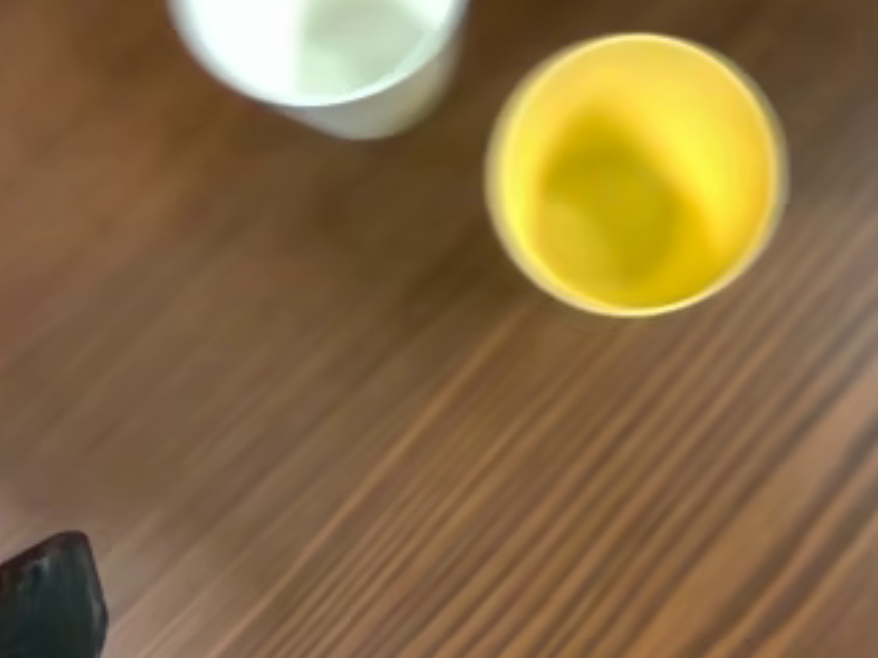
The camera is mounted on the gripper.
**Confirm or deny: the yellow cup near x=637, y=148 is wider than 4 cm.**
Yes.

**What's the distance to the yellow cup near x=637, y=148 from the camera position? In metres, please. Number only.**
0.315

